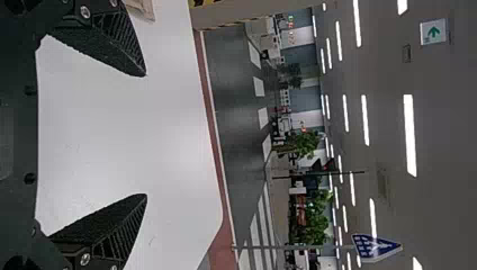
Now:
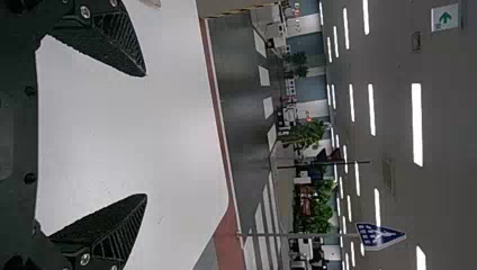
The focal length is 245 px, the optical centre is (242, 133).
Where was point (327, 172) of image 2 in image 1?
[323, 182]
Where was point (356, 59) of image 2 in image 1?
[349, 70]
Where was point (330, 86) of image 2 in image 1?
[324, 96]
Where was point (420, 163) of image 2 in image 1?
[414, 173]
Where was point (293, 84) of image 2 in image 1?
[287, 95]
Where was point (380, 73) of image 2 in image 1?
[374, 84]
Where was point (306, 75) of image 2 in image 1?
[300, 86]
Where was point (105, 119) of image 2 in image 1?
[93, 137]
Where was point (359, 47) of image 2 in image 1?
[352, 59]
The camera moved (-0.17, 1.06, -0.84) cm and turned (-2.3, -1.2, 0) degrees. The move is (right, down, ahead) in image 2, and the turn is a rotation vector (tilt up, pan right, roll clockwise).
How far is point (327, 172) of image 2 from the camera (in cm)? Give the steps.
Match in image 1: (323, 182)
Lens distortion: small
With the camera's turn undone = (323, 182) rotated by (2.3, 1.2, 0) degrees = (328, 172)
Disparity in x = 328 − 327 = 1 px, too small to triangulate
Depth ≈ 1273.5 cm
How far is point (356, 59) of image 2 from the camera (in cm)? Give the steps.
Match in image 1: (349, 70)
Lens distortion: small
With the camera's turn undone = (349, 70) rotated by (2.3, 1.2, 0) degrees = (356, 59)
Disparity in x = 356 − 356 = 0 px, too small to triangulate
Depth ≈ 720.9 cm
